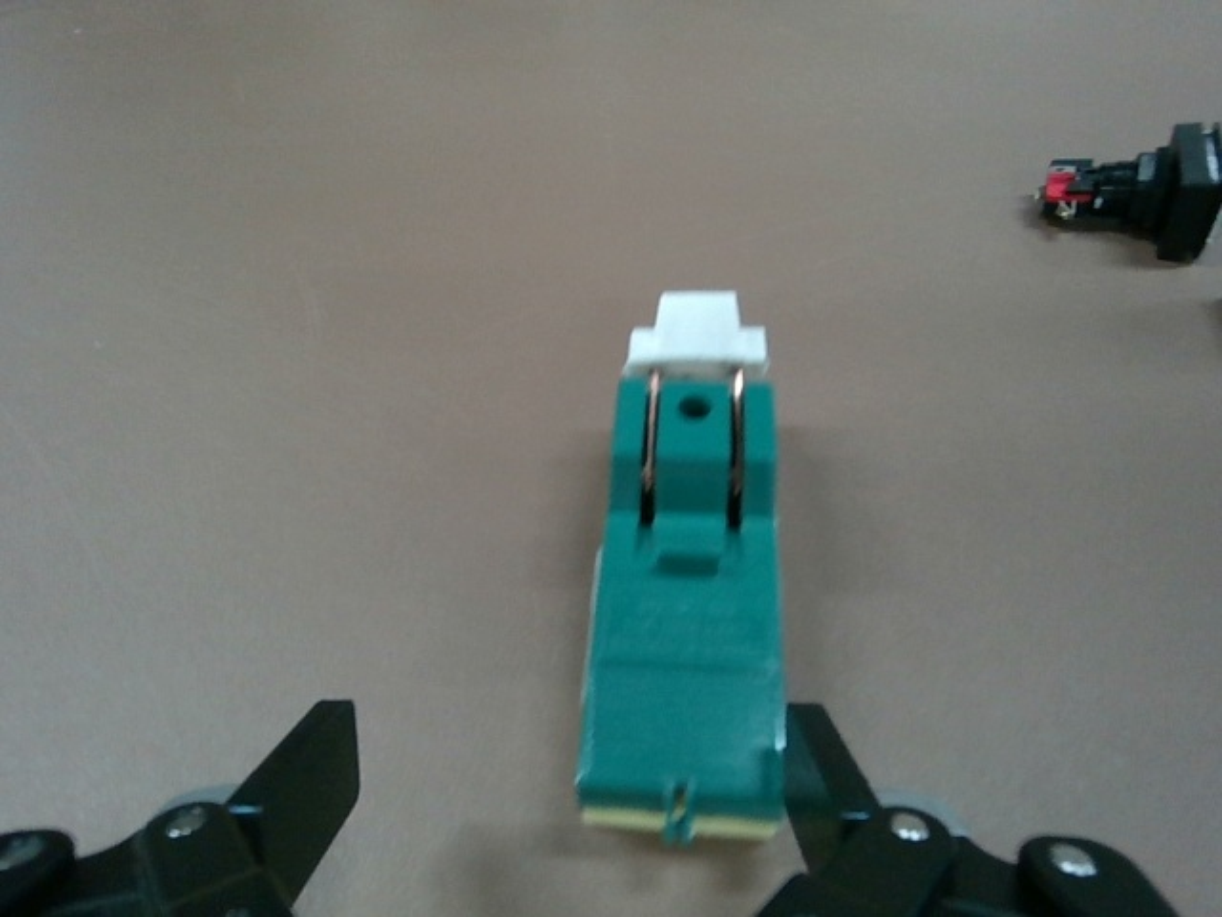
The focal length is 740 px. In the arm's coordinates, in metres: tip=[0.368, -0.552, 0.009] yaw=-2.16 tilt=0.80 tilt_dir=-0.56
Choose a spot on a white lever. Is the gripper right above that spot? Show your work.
White lever: at (699, 335)
Going straight down, the gripper lands at: (577, 772)
Offset right in the image: about 0.036 m
Offset up in the image: about 0.101 m
Image right, in the arm's axes = (cos(yaw), sin(yaw)) = (cos(-2.16), sin(-2.16)) = (-0.556, -0.831)
Image up, in the arm's axes = (-sin(yaw), cos(yaw)) = (0.831, -0.556)
Move = offset right * image right + offset up * image up = 0.036 * (-0.556, -0.831) + 0.101 * (0.831, -0.556) = (0.064, -0.086) m
Target = tip + move = (0.368, -0.552) + (0.064, -0.086) = (0.432, -0.638) m
Length of the move = sqrt(0.064^2 + (-0.086)^2) = 0.107 m
Lined up (within 0.02 m)? 0.107 >= 0.02, so no
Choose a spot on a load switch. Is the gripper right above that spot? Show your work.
Load switch: at (692, 631)
Going straight down, the gripper lands at: (577, 772)
Offset right in the image: about 0.028 m
Offset up in the image: about 0.021 m
Image right, in the arm's axes = (cos(yaw), sin(yaw)) = (cos(-2.16), sin(-2.16)) = (-0.556, -0.831)
Image up, in the arm's axes = (-sin(yaw), cos(yaw)) = (0.831, -0.556)
Move = offset right * image right + offset up * image up = 0.028 * (-0.556, -0.831) + 0.021 * (0.831, -0.556) = (0.002, -0.035) m
Target = tip + move = (0.368, -0.552) + (0.002, -0.035) = (0.370, -0.587) m
Length of the move = sqrt(0.002^2 + (-0.035)^2) = 0.035 m
Lined up (within 0.02 m)? 0.035 >= 0.02, so no
